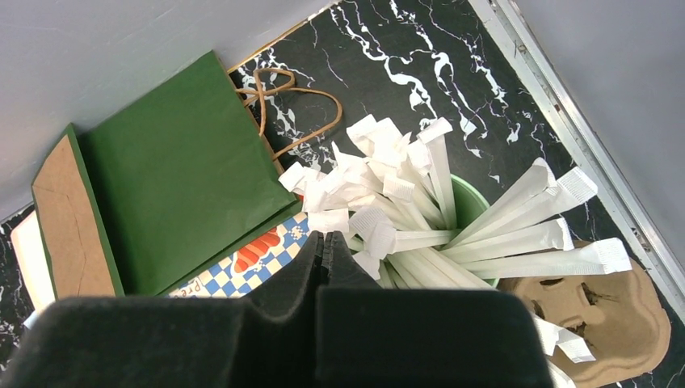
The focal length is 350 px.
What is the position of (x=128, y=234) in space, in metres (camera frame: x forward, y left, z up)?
(0.336, 0.207, -0.036)

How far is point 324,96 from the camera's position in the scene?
0.392 meters

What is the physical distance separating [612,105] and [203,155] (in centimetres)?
41.1

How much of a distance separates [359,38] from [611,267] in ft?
1.090

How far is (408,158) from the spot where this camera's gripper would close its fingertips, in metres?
0.051

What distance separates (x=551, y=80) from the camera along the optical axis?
38.2cm

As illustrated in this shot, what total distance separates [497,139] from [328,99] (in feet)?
0.615

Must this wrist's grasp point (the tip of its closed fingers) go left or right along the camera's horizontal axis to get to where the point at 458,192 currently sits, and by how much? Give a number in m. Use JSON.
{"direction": "right", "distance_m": 0.083}

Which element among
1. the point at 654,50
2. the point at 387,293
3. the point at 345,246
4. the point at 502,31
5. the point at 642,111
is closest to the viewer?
the point at 387,293

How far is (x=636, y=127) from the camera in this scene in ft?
1.103

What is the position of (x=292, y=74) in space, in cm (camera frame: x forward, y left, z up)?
(39.2, 5.7, 13.7)

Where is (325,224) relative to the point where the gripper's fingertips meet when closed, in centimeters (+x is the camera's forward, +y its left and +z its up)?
(2.7, 0.1, 0.4)

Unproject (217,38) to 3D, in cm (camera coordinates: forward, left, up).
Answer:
(36.6, 13.2, 16.7)

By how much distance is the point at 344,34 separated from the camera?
39.2 cm

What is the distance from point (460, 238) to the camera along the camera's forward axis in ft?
0.799

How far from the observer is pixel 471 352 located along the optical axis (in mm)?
30

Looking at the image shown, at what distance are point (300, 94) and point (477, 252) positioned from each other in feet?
0.869

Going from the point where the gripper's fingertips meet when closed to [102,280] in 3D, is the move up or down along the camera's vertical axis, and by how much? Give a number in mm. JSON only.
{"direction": "down", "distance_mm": 56}

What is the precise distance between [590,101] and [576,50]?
0.188 ft

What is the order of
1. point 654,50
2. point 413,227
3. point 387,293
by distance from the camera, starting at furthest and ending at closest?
point 654,50 → point 413,227 → point 387,293

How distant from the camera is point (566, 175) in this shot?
154 mm

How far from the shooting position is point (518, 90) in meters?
0.367

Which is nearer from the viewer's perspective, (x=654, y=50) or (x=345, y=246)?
(x=345, y=246)

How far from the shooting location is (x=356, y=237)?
15.8 cm

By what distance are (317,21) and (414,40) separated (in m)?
0.113

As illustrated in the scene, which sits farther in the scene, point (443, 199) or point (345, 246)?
point (443, 199)

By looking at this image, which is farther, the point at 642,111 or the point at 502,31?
the point at 502,31
